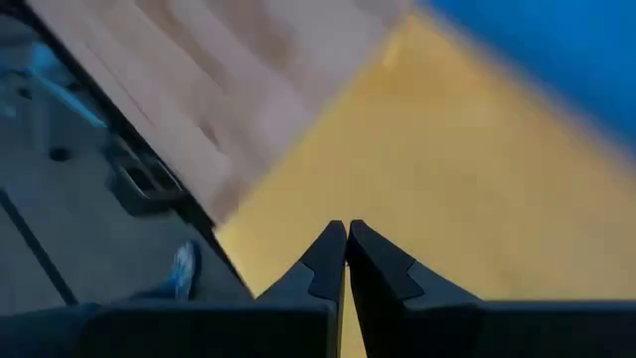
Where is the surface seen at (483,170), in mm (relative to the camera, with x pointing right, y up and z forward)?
(116, 7, 226)

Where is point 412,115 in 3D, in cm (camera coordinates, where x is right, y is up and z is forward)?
(7.1, 4.9, 24.3)

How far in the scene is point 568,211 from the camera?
207 mm

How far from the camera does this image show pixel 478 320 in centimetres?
3.7

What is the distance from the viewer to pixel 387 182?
0.250 meters

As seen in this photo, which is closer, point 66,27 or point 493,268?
point 493,268

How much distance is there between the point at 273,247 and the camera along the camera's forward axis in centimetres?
28.4

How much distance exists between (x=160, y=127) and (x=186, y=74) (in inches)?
2.43

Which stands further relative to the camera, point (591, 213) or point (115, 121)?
point (115, 121)

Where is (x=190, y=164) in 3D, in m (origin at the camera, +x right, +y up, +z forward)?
(-0.127, 0.015, 0.319)

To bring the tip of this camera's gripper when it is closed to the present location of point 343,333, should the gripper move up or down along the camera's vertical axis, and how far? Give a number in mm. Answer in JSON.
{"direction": "down", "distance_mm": 105}

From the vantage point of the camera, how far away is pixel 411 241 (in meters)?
0.242

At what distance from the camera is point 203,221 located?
12.16 inches

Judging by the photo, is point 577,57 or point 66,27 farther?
point 66,27

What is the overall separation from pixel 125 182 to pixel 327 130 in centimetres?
18.0

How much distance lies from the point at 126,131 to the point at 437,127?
31.8cm

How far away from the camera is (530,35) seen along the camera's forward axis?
21.7cm

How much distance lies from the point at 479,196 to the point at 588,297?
0.089m

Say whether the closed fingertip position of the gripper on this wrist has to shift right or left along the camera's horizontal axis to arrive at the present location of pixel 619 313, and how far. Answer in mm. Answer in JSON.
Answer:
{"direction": "right", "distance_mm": 21}

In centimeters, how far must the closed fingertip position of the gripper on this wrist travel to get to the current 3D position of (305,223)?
16.7

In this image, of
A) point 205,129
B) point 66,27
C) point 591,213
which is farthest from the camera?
point 66,27

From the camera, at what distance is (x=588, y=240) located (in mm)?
203

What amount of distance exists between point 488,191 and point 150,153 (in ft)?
1.034

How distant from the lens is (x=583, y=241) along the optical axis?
0.204 metres

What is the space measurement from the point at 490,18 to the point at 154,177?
0.305 meters

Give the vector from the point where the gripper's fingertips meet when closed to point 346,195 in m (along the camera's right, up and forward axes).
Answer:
(0.012, 0.006, 0.152)

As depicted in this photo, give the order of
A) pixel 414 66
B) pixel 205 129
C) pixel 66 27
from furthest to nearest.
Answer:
1. pixel 66 27
2. pixel 205 129
3. pixel 414 66
